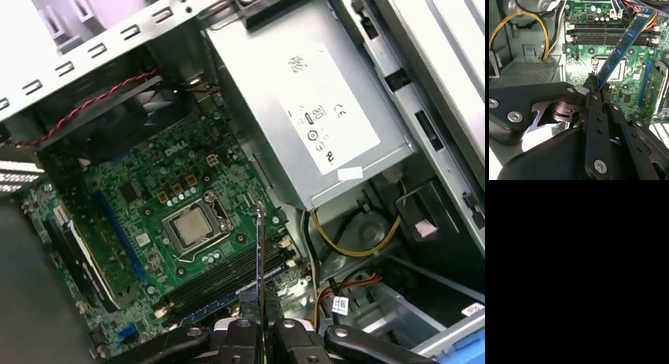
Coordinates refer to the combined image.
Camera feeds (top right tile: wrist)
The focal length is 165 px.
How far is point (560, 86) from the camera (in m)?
0.111
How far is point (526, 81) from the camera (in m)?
0.225
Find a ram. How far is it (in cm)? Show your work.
Pixel: (623, 46)
Edge pixels: (597, 80), (648, 9)
Size in the image = sqrt((648 - 597)^2 + (80 - 9)^2) = 87 px
Actual size ≈ 7.9 cm
Depth = focal length * actual size / size in the image = 165 * 7.9 / 87 = 15.0 cm
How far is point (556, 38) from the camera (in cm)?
29.3
